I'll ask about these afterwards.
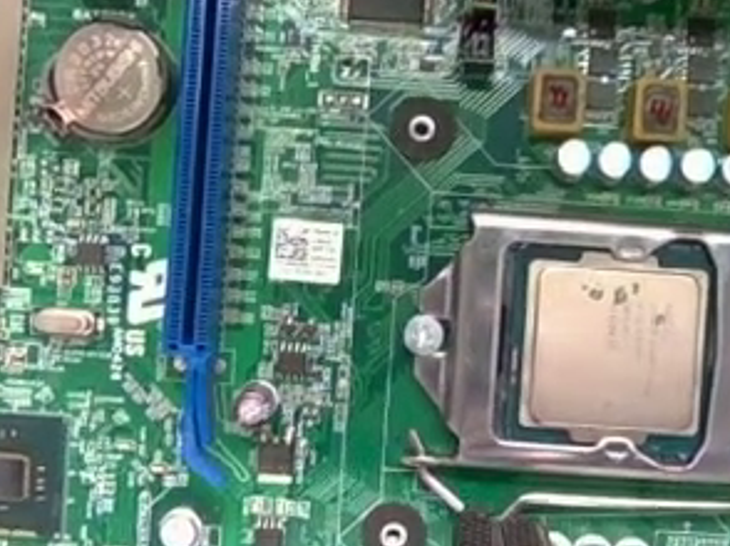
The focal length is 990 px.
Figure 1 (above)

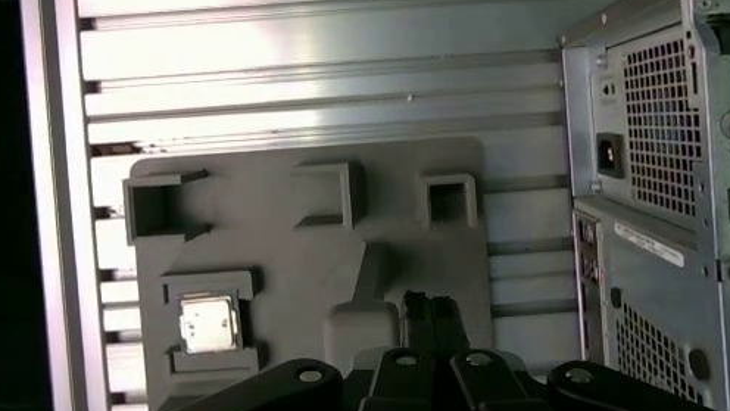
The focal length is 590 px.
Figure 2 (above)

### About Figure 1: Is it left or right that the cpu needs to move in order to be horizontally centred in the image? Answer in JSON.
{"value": "left"}

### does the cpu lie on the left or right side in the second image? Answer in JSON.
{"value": "left"}

